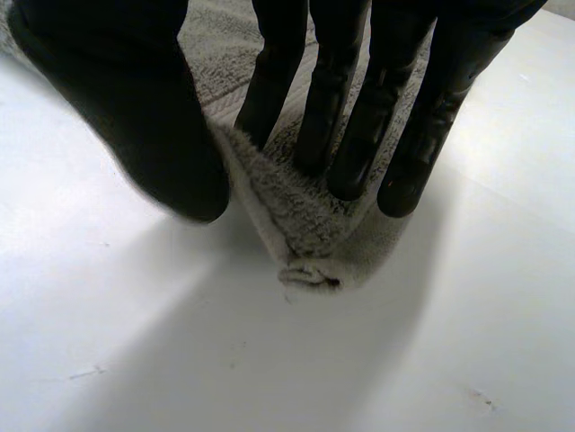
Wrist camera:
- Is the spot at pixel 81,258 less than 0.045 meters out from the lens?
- No.
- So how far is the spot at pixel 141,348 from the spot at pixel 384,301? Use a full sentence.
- The spot at pixel 141,348 and the spot at pixel 384,301 are 0.077 meters apart.
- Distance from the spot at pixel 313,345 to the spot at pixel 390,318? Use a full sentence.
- The distance separating the spot at pixel 390,318 and the spot at pixel 313,345 is roughly 0.029 meters.
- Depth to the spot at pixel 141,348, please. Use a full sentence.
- From the viewpoint of this photo, the spot at pixel 141,348 is 0.097 meters away.
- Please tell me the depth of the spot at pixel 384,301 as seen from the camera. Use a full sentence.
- The spot at pixel 384,301 lies at roughly 0.120 meters from the camera.
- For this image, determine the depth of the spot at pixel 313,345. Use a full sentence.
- Measured from the camera, the spot at pixel 313,345 is 0.106 meters away.
